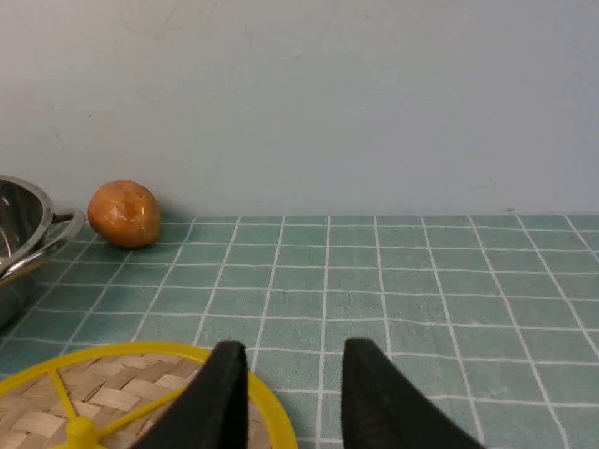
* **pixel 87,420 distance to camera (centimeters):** 30
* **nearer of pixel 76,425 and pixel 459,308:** pixel 76,425
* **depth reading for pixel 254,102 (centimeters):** 56
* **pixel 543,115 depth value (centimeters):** 55
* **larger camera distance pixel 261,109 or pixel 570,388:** pixel 261,109
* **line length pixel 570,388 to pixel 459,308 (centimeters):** 10
